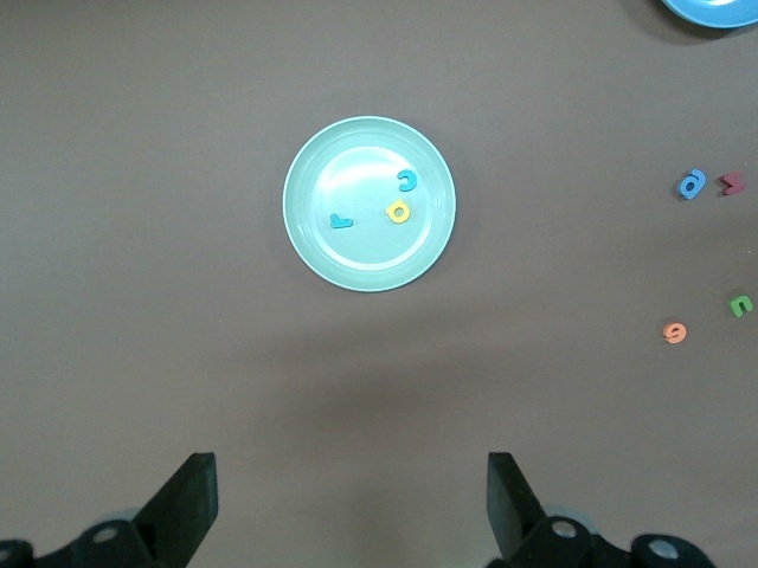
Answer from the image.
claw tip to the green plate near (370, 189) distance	42cm
